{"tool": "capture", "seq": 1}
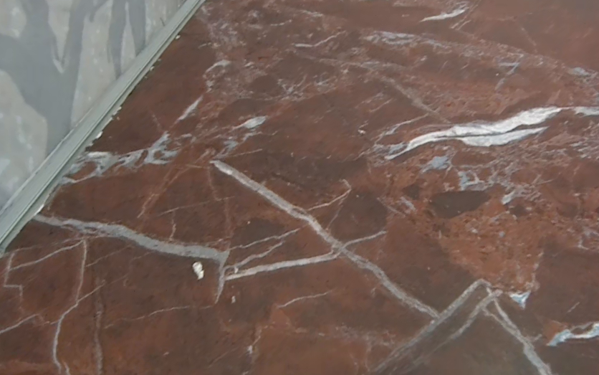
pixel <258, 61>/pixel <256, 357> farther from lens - Pixel <258, 61>
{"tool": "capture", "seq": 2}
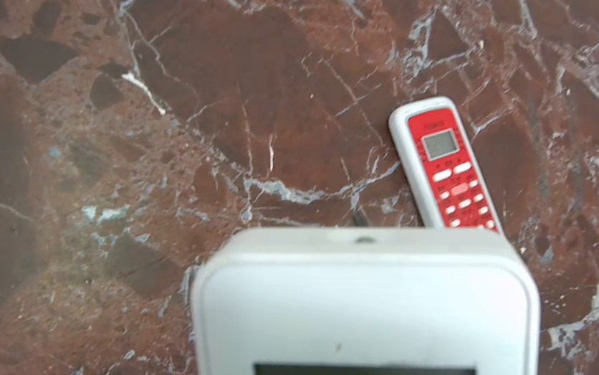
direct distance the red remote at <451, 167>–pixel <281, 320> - 256 mm
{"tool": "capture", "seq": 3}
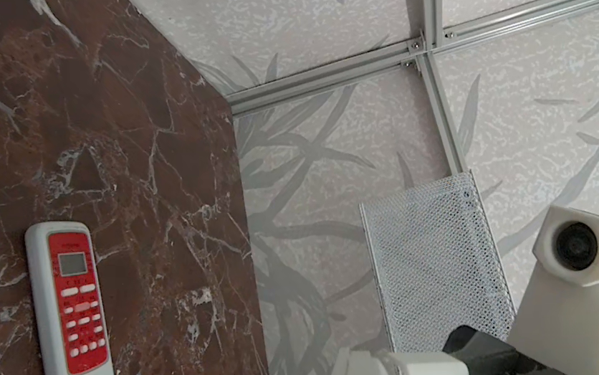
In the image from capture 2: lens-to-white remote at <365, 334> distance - 74 mm
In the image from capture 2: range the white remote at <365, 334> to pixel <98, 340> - 191 mm
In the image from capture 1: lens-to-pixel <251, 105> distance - 292 mm
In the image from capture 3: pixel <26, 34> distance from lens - 434 mm
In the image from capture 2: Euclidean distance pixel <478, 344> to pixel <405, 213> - 240 mm
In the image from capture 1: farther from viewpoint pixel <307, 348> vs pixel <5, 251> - Pixel <5, 251>
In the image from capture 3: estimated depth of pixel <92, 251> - 419 mm
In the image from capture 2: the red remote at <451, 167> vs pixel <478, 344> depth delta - 238 mm
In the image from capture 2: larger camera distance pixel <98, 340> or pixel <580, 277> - Pixel <580, 277>
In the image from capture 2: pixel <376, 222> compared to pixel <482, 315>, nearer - Pixel <482, 315>
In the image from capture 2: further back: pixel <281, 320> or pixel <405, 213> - Pixel <405, 213>
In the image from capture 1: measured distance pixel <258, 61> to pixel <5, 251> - 165 mm
